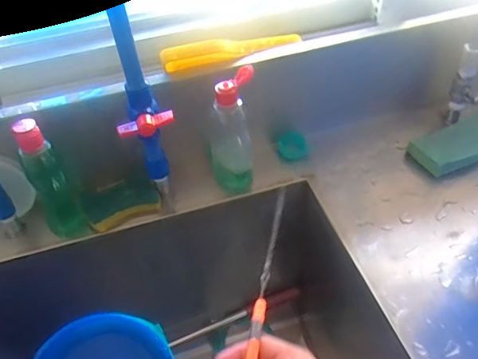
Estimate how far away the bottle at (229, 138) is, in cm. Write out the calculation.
Opposite edges: (240, 67), (239, 194)
Real size across the view ≈ 16.9 cm
Apparent size = √((240 - 239)² + (194 - 67)²) = 127 px
Focal length ≈ 480 px
Distance from the camera = focal length × real size / apparent size = 480 × 16.9 / 127 = 63.9 cm
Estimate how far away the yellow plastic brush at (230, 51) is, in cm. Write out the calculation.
Opposite edges: (161, 62), (297, 34)
Real size across the view ≈ 18.2 cm
Apparent size = √((297 - 161)² + (62 - 34)²) = 139 px
Distance from the camera = focal length × real size / apparent size = 480 × 18.2 / 139 = 62.8 cm
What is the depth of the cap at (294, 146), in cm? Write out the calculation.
Opposite edges: (276, 146), (307, 146)
Real size across the view ≈ 4.6 cm
Apparent size = 307 - 276 = 31 px
Distance from the camera = focal length × real size / apparent size = 480 × 4.6 / 31 = 71.2 cm
